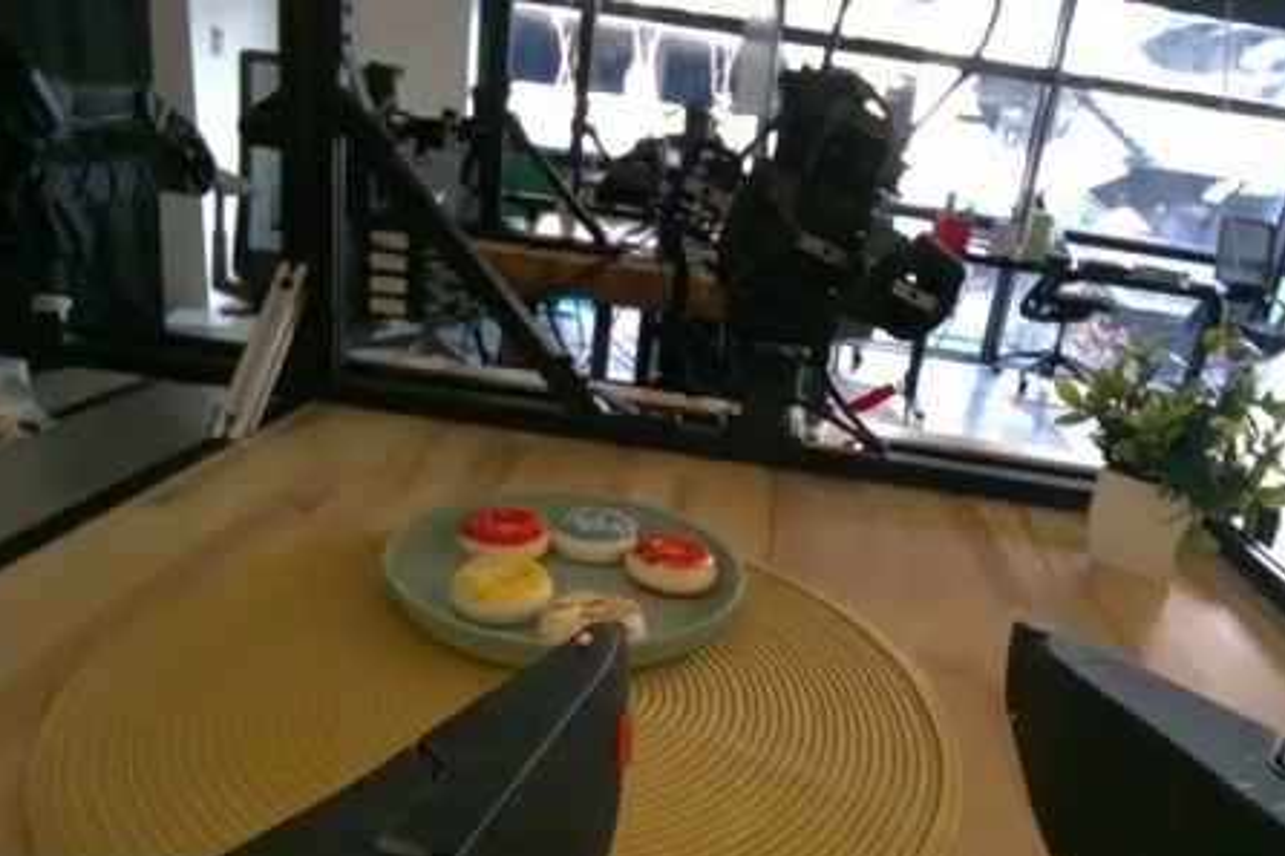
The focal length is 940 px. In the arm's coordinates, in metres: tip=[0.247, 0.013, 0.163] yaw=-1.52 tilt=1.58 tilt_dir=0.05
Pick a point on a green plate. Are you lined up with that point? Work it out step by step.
Green plate: at (424, 557)
Going straight down, the gripper lands: below the image
Offset right in the image: about -0.166 m
Offset up in the image: about 0.361 m
Image right, in the arm's axes = (cos(yaw), sin(yaw)) = (cos(-1.52), sin(-1.52)) = (0.051, -0.999)
Image up, in the arm's axes = (-sin(yaw), cos(yaw)) = (0.999, 0.051)
Move = offset right * image right + offset up * image up = -0.166 * (0.051, -0.999) + 0.361 * (0.999, 0.051) = (0.352, 0.184) m
Target = tip + move = (0.247, 0.013) + (0.352, 0.184) = (0.599, 0.197) m
Length of the move = sqrt(0.352^2 + 0.184^2) = 0.397 m
Lined up (within 0.02 m)? 0.397 >= 0.02, so no
